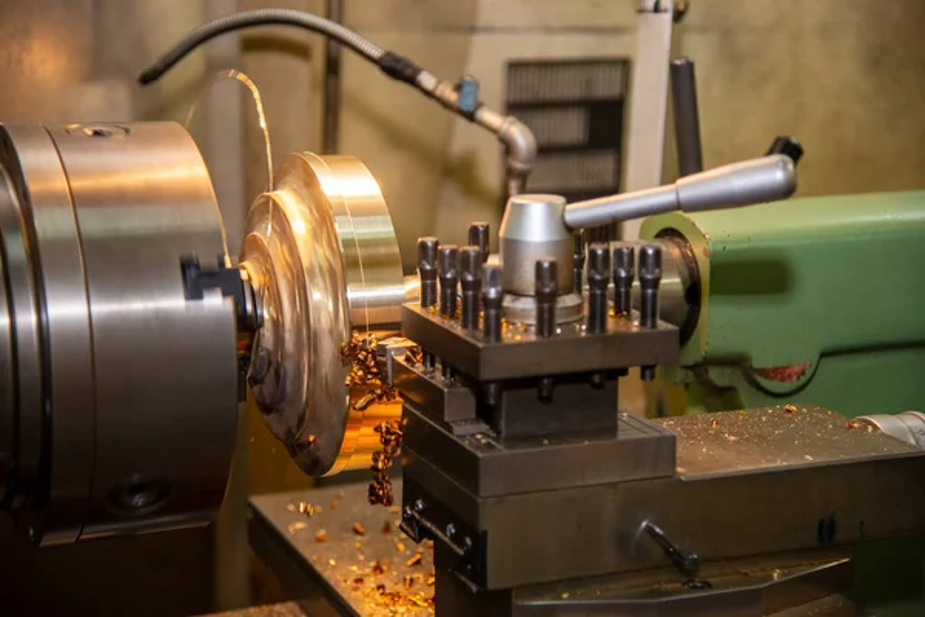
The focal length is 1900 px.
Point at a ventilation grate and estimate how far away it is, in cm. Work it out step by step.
Pixel: (572, 122)
Edges: (557, 60), (598, 238)
Apparent size = √((598 - 557)² + (238 - 60)²) = 183 px
Physical size ≈ 20.0 cm
Depth = focal length × physical size / apparent size = 1900 × 20.0 / 183 = 207.7 cm
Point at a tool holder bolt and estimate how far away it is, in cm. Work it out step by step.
Pixel: (597, 287)
Edges: (595, 333), (600, 242)
Apparent size = √((600 - 595)² + (333 - 242)²) = 91 px
Physical size ≈ 5.3 cm
Depth = focal length × physical size / apparent size = 1900 × 5.3 / 91 = 110.7 cm
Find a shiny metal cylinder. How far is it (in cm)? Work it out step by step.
Pixel: (321, 307)
Edges: (318, 156), (321, 474)
Apparent size = √((321 - 318)² + (474 - 156)²) = 318 px
Physical size ≈ 21.8 cm
Depth = focal length × physical size / apparent size = 1900 × 21.8 / 318 = 130.3 cm
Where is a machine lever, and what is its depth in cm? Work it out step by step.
Pixel: (692, 192)
Edges: (563, 216), (794, 173)
Apparent size = √((794 - 563)² + (216 - 173)²) = 235 px
Physical size ≈ 13.5 cm
Depth = focal length × physical size / apparent size = 1900 × 13.5 / 235 = 109.1 cm
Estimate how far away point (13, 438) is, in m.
1.169
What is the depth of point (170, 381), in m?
1.169
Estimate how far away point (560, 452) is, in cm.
110.3
